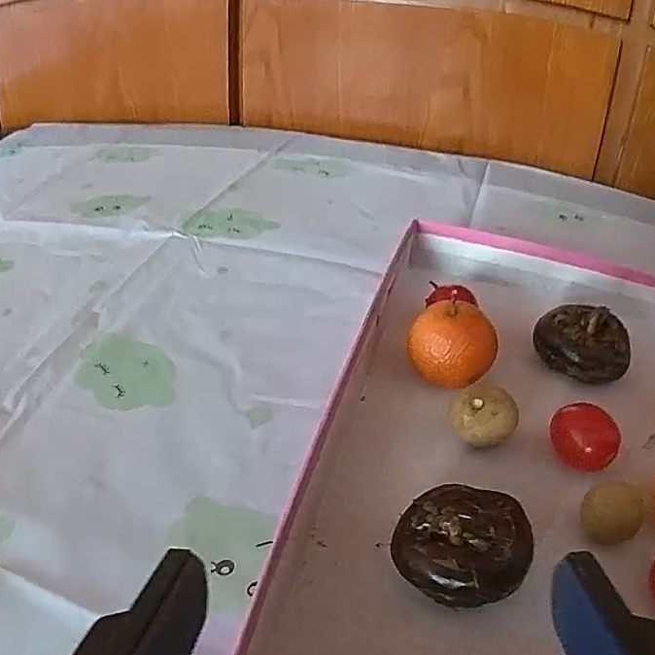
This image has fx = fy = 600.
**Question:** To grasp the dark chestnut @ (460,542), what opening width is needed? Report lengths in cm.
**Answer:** 4.5 centimeters

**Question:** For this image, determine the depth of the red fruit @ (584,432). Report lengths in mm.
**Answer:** 227 millimeters

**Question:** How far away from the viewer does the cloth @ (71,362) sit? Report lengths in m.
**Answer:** 0.272 meters

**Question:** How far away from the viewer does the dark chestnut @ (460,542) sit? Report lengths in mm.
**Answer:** 179 millimeters

